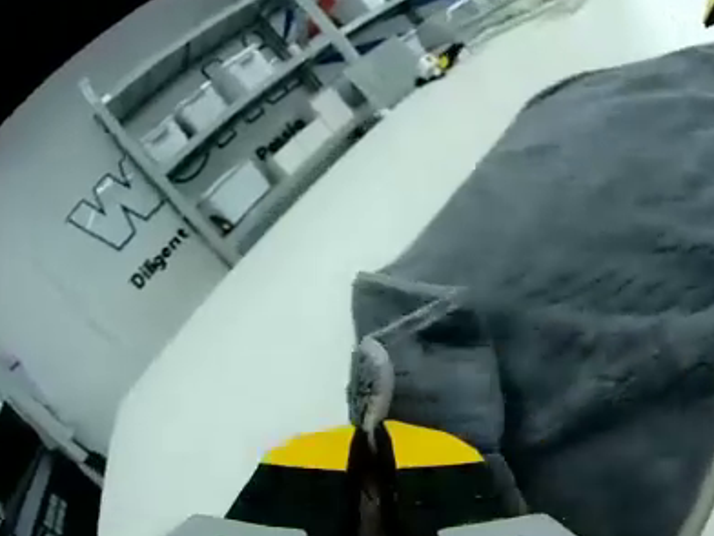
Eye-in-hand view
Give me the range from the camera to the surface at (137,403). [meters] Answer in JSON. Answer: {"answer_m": 0.748}
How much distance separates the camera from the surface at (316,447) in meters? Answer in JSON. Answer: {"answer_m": 0.094}
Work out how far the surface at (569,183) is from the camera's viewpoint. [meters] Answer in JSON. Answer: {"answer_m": 0.286}
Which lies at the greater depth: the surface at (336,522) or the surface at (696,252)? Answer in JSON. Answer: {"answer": "surface at (696,252)"}
